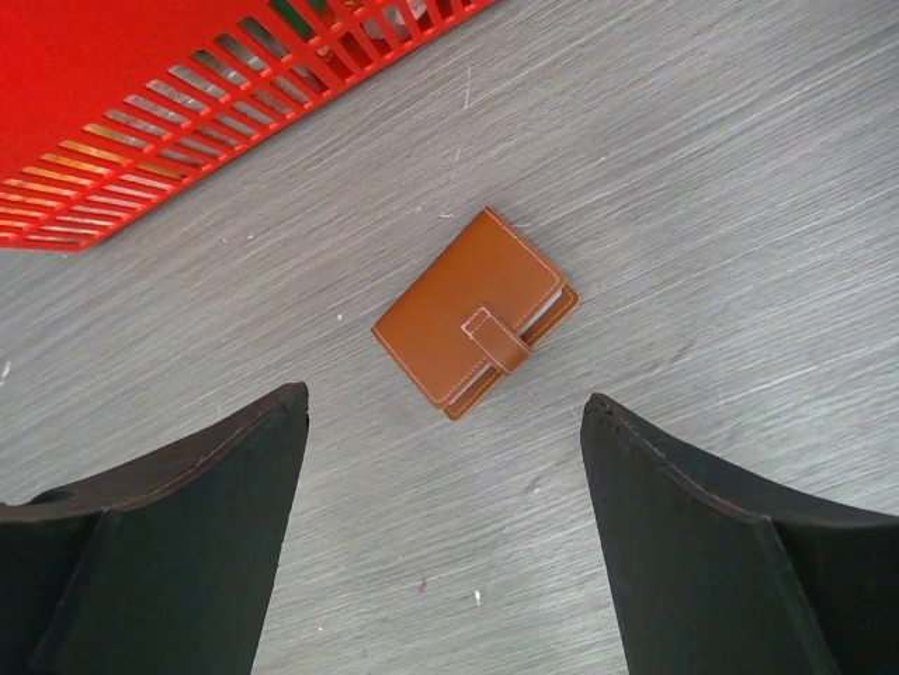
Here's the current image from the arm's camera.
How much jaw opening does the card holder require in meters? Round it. 0.10
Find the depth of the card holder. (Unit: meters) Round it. 0.31
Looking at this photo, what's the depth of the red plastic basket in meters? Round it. 0.26
